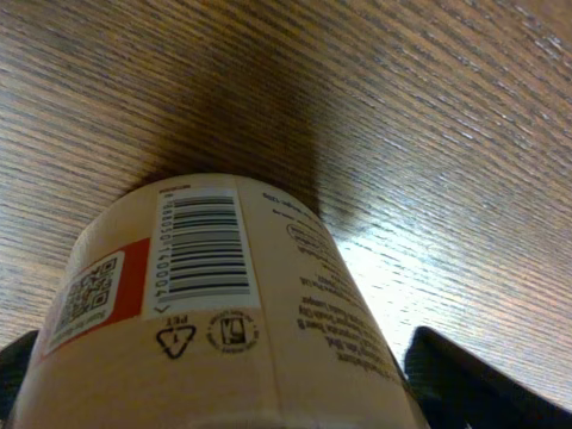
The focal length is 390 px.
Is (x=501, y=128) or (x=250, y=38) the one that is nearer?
(x=250, y=38)

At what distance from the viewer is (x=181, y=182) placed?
0.265 ft

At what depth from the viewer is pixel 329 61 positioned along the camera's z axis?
0.077 m

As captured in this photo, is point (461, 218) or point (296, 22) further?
point (461, 218)

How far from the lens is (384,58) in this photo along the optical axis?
7.9 cm

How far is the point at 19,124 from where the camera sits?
0.072 metres

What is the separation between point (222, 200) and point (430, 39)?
0.172ft

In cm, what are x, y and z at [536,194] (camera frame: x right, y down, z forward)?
(6.6, -0.5, 10.7)

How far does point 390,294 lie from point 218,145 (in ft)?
0.230

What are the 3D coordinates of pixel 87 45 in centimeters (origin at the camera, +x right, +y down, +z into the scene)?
(-3.6, -3.1, 6.7)

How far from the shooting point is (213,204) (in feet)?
0.246

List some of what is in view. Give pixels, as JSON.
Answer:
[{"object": "bottle", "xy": [216, 297]}]

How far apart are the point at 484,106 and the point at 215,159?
2.41 inches

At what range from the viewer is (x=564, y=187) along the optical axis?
4.25 inches

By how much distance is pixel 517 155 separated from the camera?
99 millimetres

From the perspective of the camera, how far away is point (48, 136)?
0.243 ft

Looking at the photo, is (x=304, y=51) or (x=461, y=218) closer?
(x=304, y=51)

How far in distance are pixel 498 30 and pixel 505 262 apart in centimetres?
6.9
